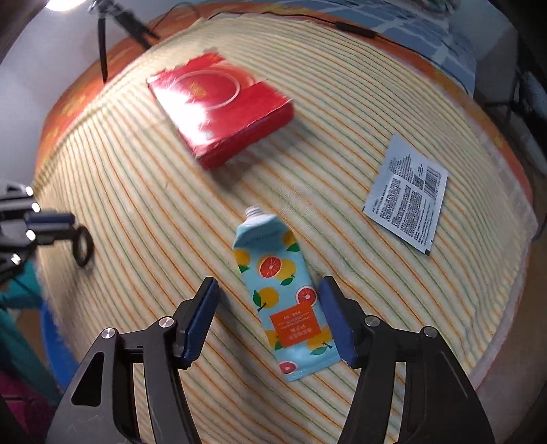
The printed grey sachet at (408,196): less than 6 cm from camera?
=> nope
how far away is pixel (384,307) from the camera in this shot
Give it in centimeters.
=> It's 11 cm away.
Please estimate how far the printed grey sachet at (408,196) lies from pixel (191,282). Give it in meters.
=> Just about 0.15 m.
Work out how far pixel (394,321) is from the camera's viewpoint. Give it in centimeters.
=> Roughly 11 cm from the viewpoint.
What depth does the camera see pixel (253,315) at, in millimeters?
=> About 115 mm.
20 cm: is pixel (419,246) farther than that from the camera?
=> nope
